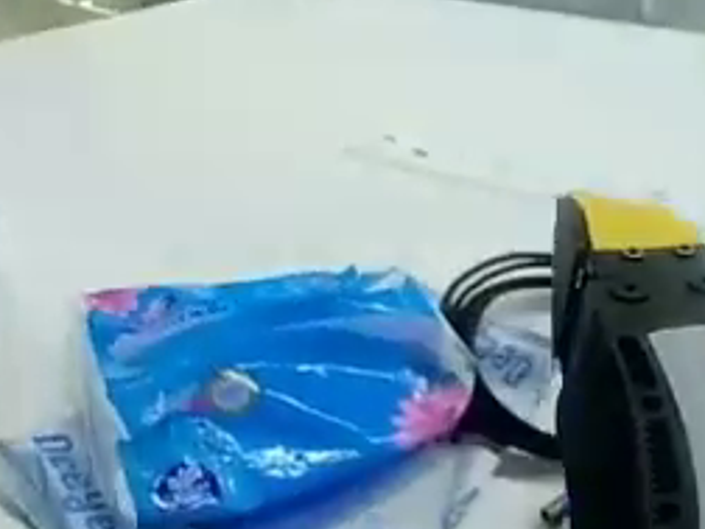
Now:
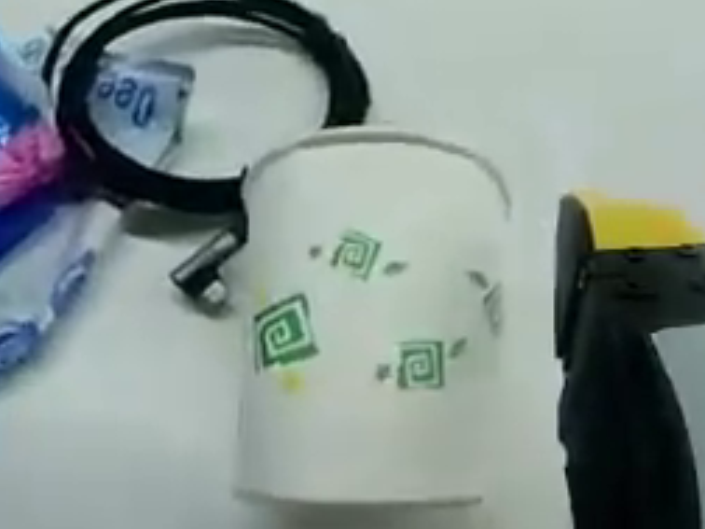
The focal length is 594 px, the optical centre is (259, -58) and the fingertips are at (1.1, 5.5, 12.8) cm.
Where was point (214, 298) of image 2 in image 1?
[564, 527]
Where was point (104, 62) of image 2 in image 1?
[483, 326]
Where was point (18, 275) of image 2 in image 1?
[400, 504]
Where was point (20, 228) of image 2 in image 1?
[406, 464]
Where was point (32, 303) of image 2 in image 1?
[417, 527]
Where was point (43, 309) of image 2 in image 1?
out of view
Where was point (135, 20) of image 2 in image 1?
[502, 289]
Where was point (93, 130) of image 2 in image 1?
[487, 391]
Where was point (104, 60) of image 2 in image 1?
[483, 324]
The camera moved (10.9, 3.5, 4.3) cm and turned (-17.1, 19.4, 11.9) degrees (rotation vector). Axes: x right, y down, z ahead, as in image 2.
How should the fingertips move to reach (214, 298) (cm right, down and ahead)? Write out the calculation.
Same point in image 1: (564, 527)
Lens distortion: too large to triangulate
Depth by eye ≈ 16.1 cm
Right of the camera ≈ -1.4 cm
Down from the camera ≈ 11.1 cm
From the fingertips = (right, down, depth) - fingertips = (-1.4, 11.1, 16.1) - (1.1, 5.5, 12.8) = (-2.5, 5.6, 3.3) cm
Between the fingers? no
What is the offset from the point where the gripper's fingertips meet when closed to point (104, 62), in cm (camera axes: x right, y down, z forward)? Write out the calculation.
Same point in image 1: (483, 326)
Lens distortion: too large to triangulate
Depth by eye ≈ 23.9 cm
Right of the camera ≈ -6.5 cm
Down from the camera ≈ 5.0 cm
From the fingertips = (right, down, depth) - fingertips = (-6.5, 5.0, 23.9) - (1.1, 5.5, 12.8) = (-7.6, -0.5, 11.1) cm
Between the fingers? no
